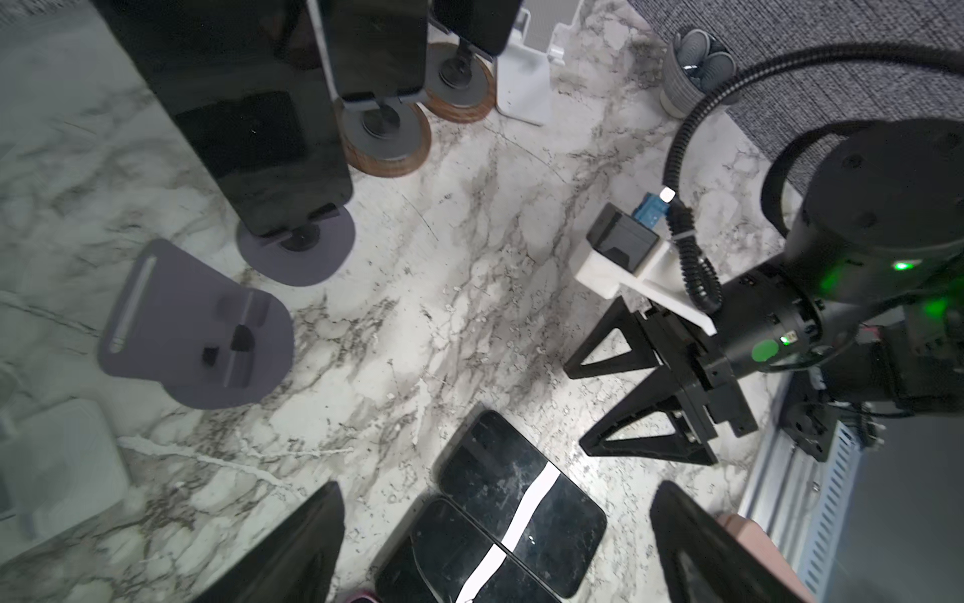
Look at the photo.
**Question:** Is the dark phone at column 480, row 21 found to the left or right of the bare grey phone stand at column 199, row 333 in this wrist-cam image?
A: left B: right
**Answer:** B: right

**Question:** Suppose the dark phone doesn't move. Would the bare grey phone stand at column 199, row 333 have to travel farther from the camera or closer to the camera to reach it?
A: closer B: farther
**Answer:** B: farther

**Question:** The dark phone won't move. To reach it, does the bare grey phone stand at column 199, row 333 go up or down in the image?
A: up B: down
**Answer:** A: up

